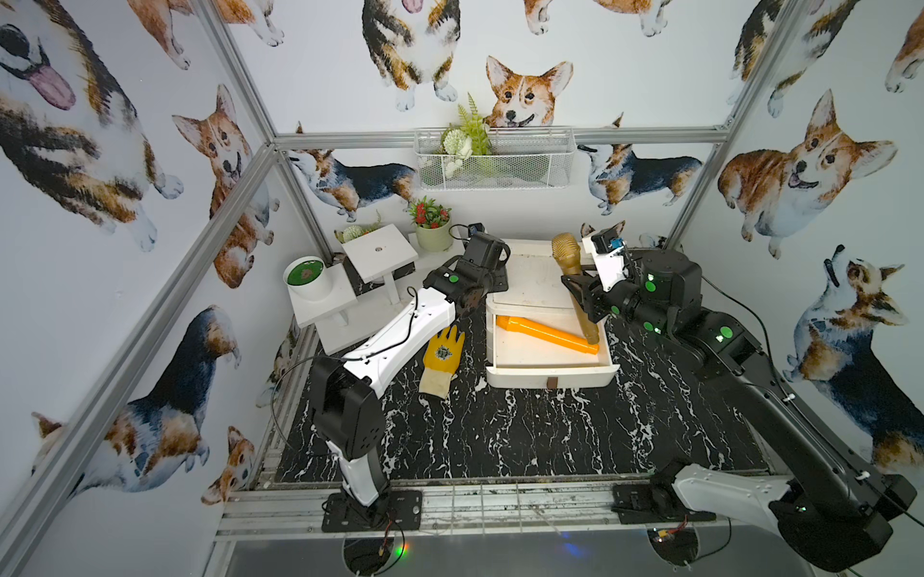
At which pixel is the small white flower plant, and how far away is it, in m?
(351, 232), 1.073 m
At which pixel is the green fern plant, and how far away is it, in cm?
(471, 136), 82.8 cm
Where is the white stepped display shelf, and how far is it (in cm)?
(380, 252), 93.0 cm
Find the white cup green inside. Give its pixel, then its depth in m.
(309, 276), 0.871 m
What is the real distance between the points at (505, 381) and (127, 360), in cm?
61.7
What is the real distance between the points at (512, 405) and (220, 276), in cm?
71.5
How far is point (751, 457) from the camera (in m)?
0.820
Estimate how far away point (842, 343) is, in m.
0.680
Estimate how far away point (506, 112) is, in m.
0.915
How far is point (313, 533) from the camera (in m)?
0.732
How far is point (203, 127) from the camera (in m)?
0.722
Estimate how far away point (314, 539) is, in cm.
73.1
